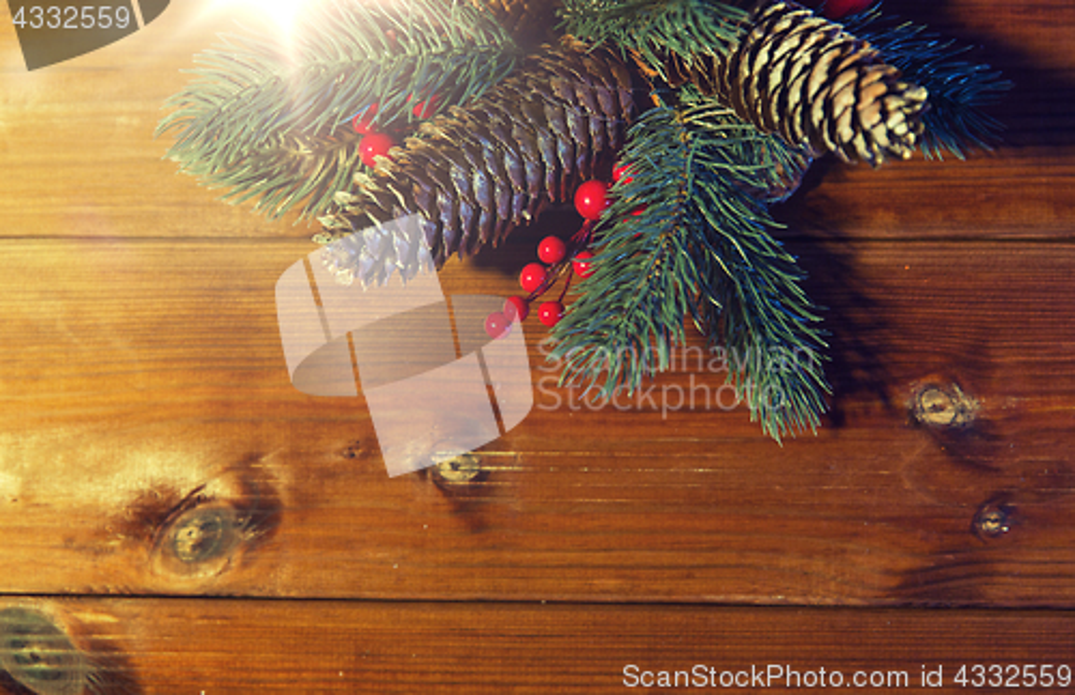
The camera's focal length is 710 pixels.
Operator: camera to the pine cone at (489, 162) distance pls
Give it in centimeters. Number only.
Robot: 23.0
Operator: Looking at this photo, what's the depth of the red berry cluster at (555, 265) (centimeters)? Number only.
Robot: 27.3
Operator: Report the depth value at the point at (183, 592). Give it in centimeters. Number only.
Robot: 29.2
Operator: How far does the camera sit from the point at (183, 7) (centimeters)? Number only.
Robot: 29.7
